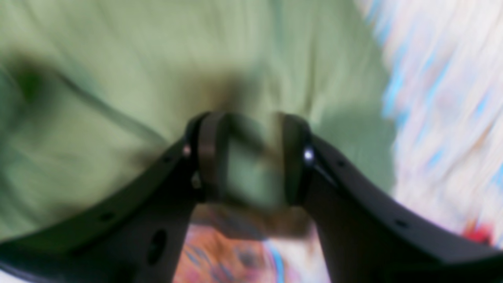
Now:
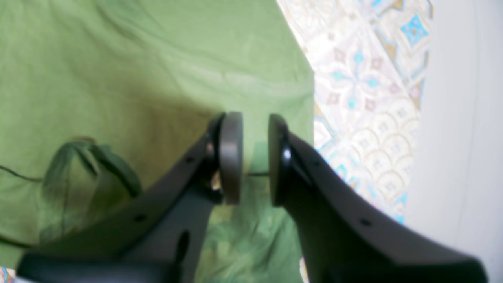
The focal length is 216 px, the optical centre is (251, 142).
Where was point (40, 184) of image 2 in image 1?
out of view
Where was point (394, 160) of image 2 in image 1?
out of view
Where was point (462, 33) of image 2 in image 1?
out of view
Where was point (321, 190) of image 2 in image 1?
on the gripper
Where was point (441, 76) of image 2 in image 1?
out of view
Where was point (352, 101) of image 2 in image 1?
out of view
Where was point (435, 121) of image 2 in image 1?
out of view
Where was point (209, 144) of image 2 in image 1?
on the gripper
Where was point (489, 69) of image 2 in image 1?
out of view
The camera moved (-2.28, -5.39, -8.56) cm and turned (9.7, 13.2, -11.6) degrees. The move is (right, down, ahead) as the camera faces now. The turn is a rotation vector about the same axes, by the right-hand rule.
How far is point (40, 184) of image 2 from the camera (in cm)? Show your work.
Same point in image 1: out of view, so can't triangulate
Depth by eye ≈ 16.7 cm
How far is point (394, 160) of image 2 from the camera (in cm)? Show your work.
Same point in image 1: out of view, so can't triangulate
Depth by eye ≈ 23.6 cm
